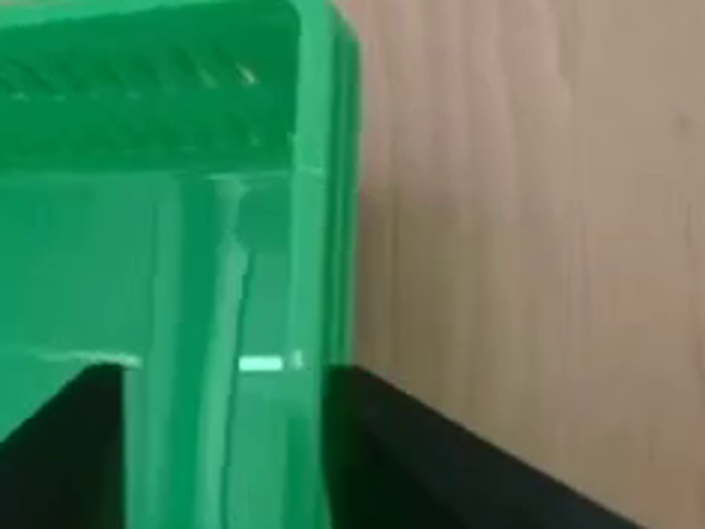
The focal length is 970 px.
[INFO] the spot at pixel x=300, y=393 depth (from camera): 12.8cm
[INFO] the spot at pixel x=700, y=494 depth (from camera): 18.0cm
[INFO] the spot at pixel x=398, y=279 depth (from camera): 19.5cm
